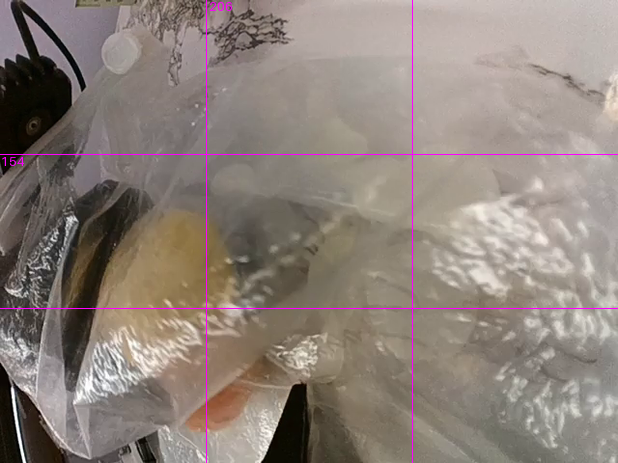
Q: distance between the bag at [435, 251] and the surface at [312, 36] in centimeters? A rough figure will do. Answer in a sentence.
The actual distance between the bag at [435, 251] and the surface at [312, 36] is close to 8 cm.
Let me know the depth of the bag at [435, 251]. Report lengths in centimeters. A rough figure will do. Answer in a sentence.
By my estimate, the bag at [435, 251] is 8 cm from the camera.
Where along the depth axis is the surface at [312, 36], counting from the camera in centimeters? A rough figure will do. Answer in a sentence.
Measured from the camera, the surface at [312, 36] is 10 cm away.
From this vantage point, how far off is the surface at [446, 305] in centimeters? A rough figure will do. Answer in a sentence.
In camera coordinates, the surface at [446, 305] has a depth of 8 cm.
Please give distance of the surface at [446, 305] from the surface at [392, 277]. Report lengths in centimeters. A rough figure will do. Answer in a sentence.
The surface at [392, 277] lies at a distance from the surface at [446, 305] of about 2 cm.
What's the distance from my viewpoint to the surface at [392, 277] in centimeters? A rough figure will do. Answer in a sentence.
The camera is separated from the surface at [392, 277] by 9 cm.
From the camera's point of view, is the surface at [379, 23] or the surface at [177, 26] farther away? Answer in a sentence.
Of the surface at [177, 26] and the surface at [379, 23], the more remote from the camera is the surface at [177, 26].
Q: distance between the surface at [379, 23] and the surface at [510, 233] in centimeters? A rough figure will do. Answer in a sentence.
The Euclidean distance from the surface at [379, 23] to the surface at [510, 233] measures 7 cm.
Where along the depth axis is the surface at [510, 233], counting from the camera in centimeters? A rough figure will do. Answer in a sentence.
The distance between the lens and the surface at [510, 233] is 7 cm.
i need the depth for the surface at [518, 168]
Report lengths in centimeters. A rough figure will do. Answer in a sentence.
The distance between the lens and the surface at [518, 168] is 6 cm.
